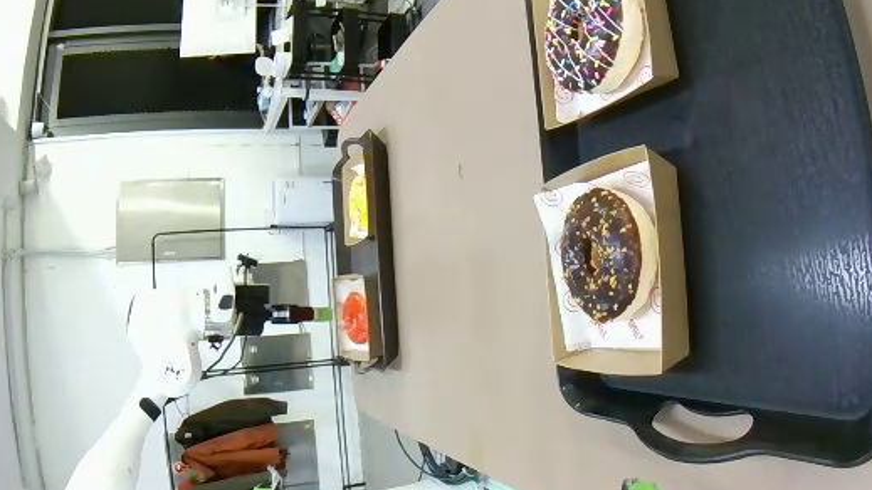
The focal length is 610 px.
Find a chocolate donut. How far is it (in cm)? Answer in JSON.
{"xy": [609, 249], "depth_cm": 40.3}
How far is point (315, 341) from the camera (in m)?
4.495
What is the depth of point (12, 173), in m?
3.407
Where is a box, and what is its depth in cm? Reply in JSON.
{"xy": [652, 56], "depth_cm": 34.4}
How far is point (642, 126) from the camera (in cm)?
40.1
